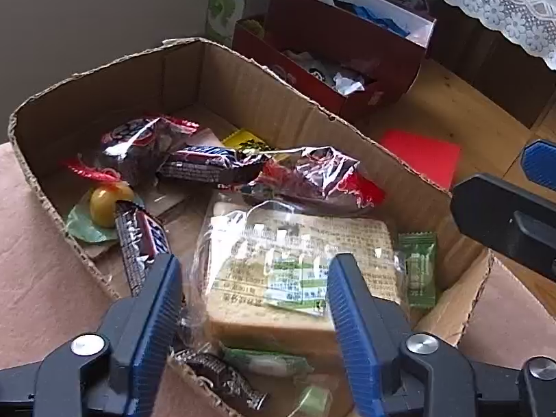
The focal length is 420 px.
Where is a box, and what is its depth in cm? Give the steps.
Location: (302, 20)
Edges: (265, 17), (414, 79)
Apparent span = √((414 - 265)² + (79 - 17)²) = 161 px
True span ≈ 30.7 cm
Distance = focal length × true span / apparent span = 420 × 30.7 / 161 = 80.1 cm
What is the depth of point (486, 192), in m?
0.105
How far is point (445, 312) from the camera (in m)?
0.209
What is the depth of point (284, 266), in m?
0.211
